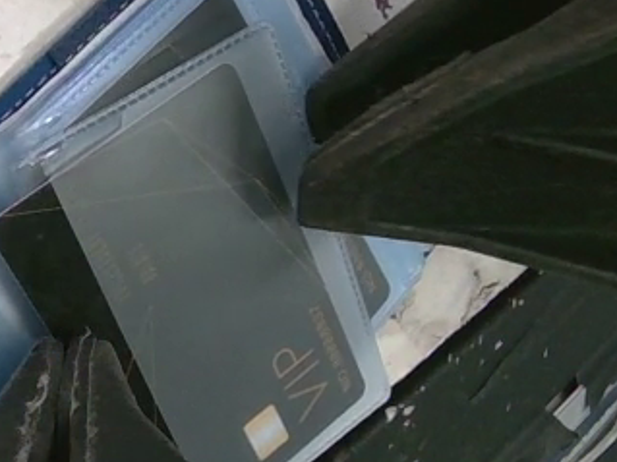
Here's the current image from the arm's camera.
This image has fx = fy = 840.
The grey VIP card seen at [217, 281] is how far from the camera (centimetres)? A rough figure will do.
roughly 17 cm
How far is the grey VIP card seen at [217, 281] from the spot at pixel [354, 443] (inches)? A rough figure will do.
roughly 3 in
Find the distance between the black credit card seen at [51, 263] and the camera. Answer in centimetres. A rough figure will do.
roughly 14 cm
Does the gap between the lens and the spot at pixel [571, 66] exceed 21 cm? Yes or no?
no
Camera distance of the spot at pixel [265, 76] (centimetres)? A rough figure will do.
roughly 17 cm
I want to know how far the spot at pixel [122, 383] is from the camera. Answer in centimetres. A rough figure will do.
roughly 11 cm
